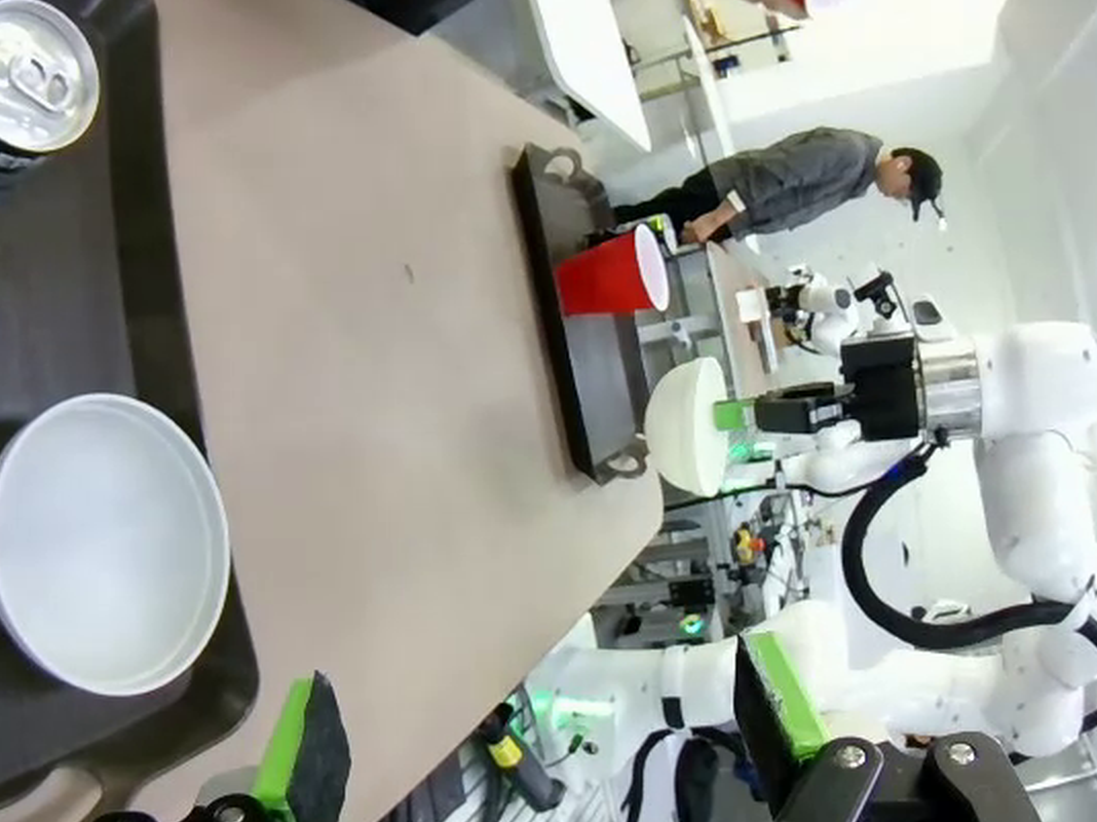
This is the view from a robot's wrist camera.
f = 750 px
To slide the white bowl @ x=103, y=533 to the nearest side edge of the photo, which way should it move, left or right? left
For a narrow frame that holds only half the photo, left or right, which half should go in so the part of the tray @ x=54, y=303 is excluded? right
